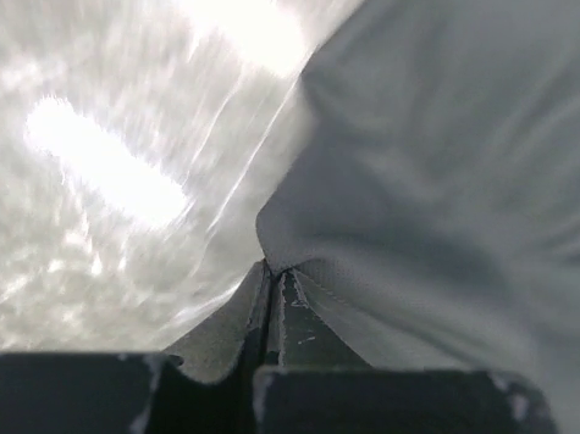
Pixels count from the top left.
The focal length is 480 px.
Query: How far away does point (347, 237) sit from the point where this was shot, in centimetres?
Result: 23.3cm from the camera.
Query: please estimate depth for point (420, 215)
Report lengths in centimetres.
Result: Looks like 23.5cm.
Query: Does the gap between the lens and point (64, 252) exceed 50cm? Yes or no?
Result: No.
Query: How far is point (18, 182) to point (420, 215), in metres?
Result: 0.188m
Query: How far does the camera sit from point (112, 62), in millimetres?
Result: Point (112, 62) sits about 207mm away.
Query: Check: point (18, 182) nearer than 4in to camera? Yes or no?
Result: No.
